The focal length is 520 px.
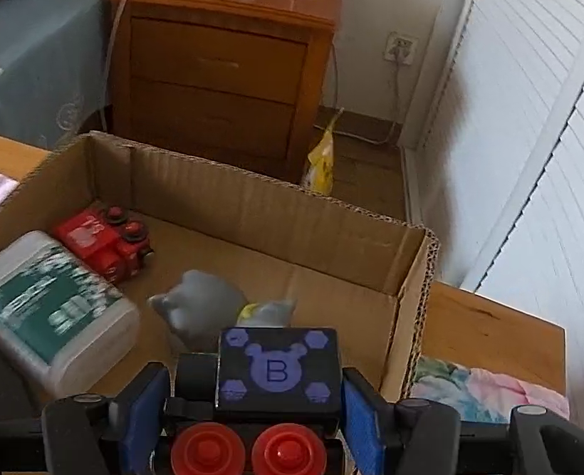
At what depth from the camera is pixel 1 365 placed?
0.256m

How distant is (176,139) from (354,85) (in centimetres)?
56.5

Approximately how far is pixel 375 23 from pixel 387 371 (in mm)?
1261

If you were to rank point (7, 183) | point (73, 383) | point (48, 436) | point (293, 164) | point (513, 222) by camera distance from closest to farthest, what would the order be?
point (48, 436) < point (73, 383) < point (7, 183) < point (513, 222) < point (293, 164)

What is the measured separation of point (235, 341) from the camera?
134 millimetres

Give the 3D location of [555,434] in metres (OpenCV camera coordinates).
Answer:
(0.046, 0.033, 0.080)

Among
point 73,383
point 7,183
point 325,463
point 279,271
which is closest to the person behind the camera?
point 325,463

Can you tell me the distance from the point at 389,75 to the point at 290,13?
555mm

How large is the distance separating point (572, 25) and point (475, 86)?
46.6 centimetres

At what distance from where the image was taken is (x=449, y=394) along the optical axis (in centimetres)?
32.2

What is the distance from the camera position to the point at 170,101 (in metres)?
1.145

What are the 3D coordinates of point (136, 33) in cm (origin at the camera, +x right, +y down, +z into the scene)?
(-32.2, -43.2, 103.0)

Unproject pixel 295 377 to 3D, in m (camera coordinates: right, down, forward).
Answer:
(0.001, 0.034, 0.128)

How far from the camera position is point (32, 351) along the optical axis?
236 mm

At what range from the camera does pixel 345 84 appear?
1488 mm

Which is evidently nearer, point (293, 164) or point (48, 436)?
point (48, 436)

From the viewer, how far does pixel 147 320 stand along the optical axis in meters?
0.313

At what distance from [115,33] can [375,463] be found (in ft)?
3.527

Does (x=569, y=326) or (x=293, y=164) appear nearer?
(x=569, y=326)

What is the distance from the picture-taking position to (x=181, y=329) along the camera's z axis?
27.1 centimetres

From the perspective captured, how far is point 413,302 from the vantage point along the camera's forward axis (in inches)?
11.77

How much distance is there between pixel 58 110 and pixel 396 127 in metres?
0.986

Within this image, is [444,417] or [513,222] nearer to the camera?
[444,417]
